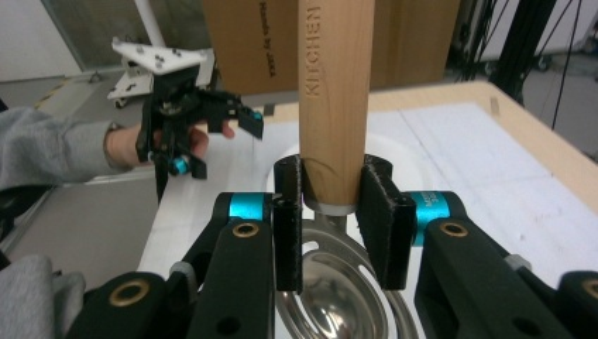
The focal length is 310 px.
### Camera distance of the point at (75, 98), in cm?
220.8 cm

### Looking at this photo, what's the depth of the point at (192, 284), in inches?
2.6 in

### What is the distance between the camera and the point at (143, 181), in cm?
147.1 cm

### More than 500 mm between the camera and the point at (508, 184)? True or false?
false

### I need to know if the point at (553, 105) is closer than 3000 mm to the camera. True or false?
true

